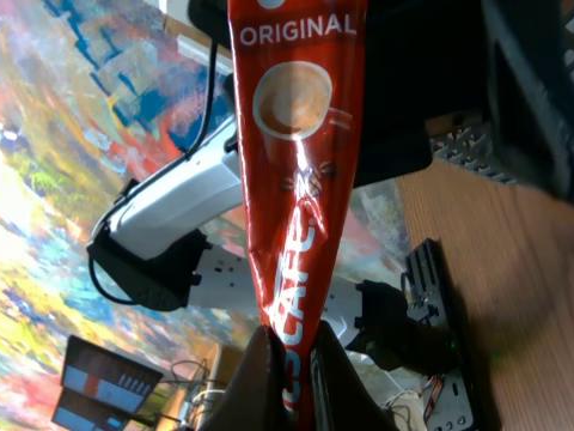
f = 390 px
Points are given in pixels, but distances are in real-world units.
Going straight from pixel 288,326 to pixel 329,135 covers 38 millimeters.
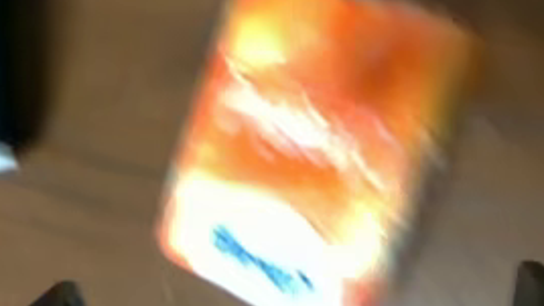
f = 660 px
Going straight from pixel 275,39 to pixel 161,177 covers 70 millimeters.
